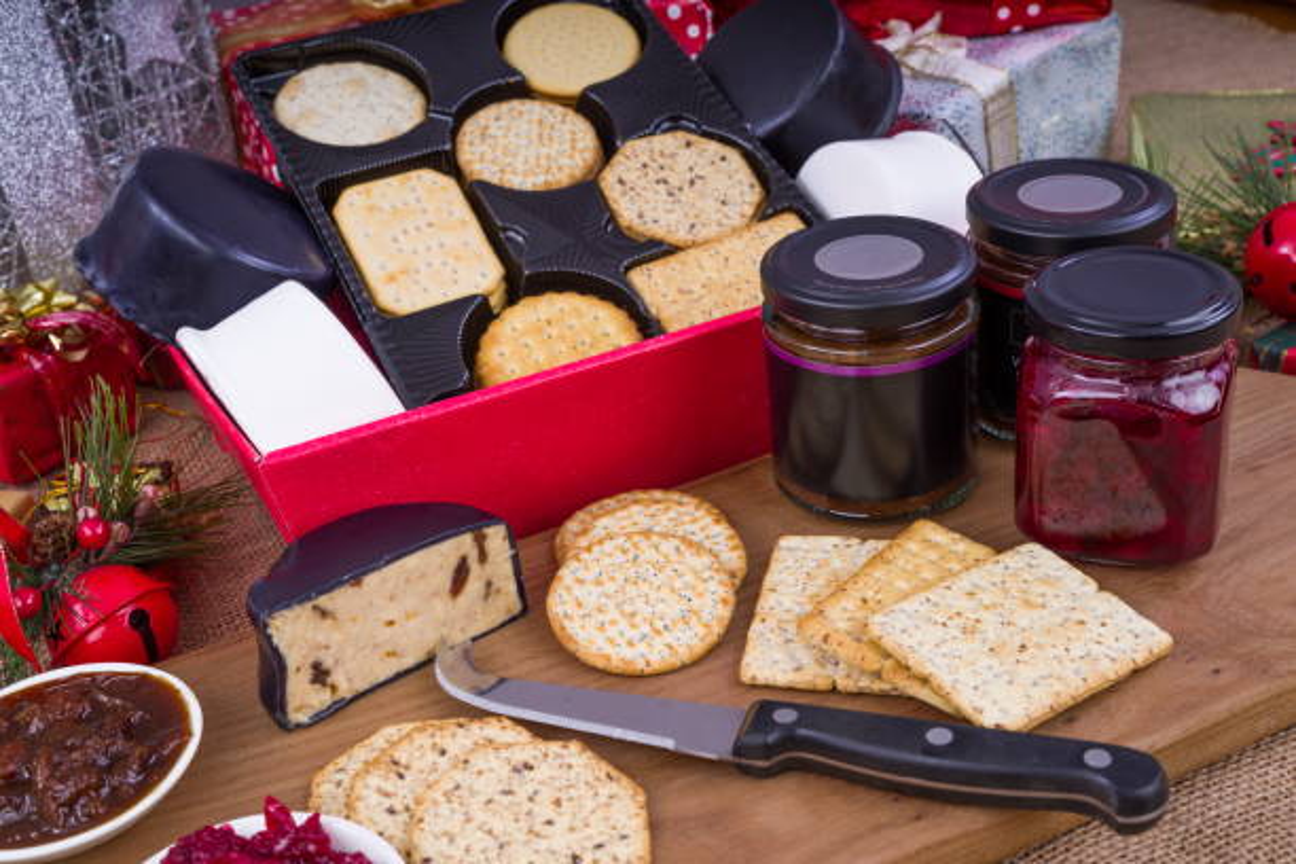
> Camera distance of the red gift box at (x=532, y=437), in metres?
0.711 metres
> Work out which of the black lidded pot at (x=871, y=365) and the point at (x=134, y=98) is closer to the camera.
The black lidded pot at (x=871, y=365)
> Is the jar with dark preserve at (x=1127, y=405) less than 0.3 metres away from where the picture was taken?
No
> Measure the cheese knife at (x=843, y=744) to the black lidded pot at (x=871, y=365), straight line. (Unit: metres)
0.129 metres
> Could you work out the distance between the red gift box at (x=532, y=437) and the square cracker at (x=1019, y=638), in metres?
0.181 metres
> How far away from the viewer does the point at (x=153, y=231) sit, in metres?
0.782 metres
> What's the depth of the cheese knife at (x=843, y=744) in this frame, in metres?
0.597 metres
